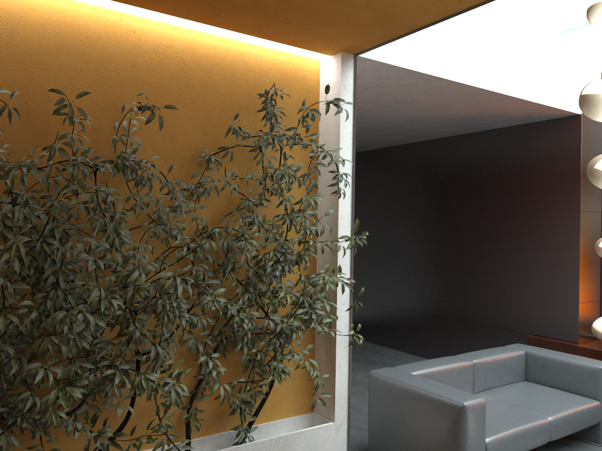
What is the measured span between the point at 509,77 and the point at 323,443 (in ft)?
11.6

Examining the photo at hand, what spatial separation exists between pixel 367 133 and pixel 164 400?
4.55 m

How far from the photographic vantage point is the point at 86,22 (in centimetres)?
294

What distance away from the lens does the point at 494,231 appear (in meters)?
6.27

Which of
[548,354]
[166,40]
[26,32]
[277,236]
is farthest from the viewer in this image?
[548,354]

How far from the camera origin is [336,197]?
3666 mm

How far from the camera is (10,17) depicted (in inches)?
107

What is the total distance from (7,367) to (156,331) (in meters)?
0.84

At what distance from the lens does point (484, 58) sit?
14.9 feet

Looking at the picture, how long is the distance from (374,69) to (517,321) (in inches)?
141

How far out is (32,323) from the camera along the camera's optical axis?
8.70 ft

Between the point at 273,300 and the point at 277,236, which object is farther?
the point at 277,236

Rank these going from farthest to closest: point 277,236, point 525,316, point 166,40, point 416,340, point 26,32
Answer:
1. point 416,340
2. point 525,316
3. point 277,236
4. point 166,40
5. point 26,32

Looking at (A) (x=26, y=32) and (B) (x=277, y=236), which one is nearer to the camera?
(A) (x=26, y=32)

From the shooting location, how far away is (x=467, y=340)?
6577 millimetres

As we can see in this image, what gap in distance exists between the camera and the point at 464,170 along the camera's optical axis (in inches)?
262

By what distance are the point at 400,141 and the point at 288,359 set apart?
467 cm

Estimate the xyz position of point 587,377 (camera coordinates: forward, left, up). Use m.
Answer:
(4.37, -2.40, -1.28)

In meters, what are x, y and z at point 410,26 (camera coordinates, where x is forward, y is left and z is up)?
(3.19, -0.67, 1.22)

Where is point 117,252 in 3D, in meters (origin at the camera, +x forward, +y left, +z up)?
(2.79, 0.98, -0.14)

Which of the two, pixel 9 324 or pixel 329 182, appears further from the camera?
pixel 329 182

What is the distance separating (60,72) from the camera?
2.86m

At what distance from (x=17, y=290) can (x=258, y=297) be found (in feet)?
4.53
